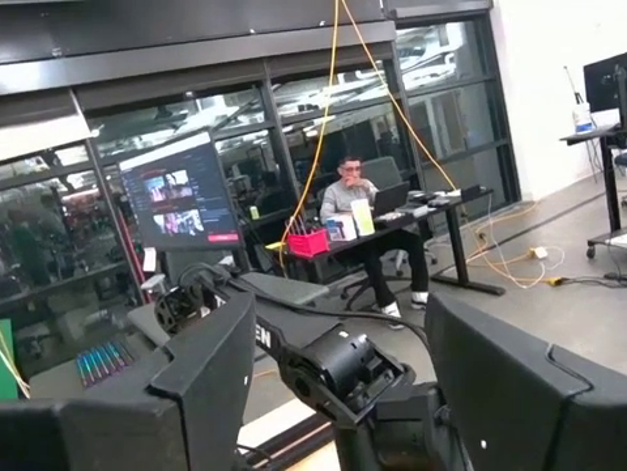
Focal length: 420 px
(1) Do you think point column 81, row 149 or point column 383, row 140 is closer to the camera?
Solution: point column 81, row 149
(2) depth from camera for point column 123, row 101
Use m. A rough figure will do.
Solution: 3.3
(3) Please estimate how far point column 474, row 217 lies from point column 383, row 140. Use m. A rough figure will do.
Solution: 1.5
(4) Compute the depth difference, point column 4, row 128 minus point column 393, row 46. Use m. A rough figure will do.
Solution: -1.5
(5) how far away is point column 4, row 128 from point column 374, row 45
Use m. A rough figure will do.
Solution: 3.4
